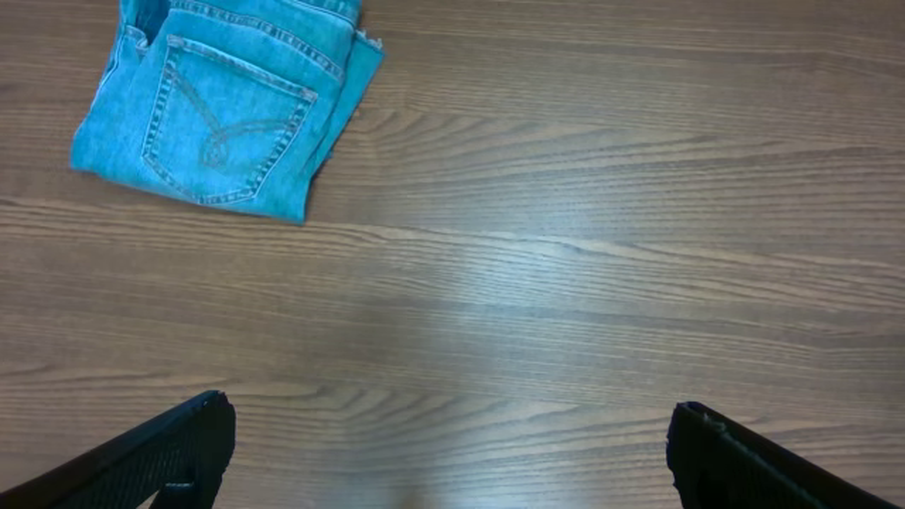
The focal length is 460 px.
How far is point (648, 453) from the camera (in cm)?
44.3
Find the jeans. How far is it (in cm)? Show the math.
Pixel: (226, 115)
Edges: (107, 59), (348, 119)
Span in pixels = √((348 - 107)² + (119 - 59)²) = 248 px
Real span ≈ 24.1 cm
Distance = focal length · real span / span in pixels = 460 · 24.1 / 248 = 44.7 cm
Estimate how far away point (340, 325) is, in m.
0.455
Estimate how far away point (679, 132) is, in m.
0.478
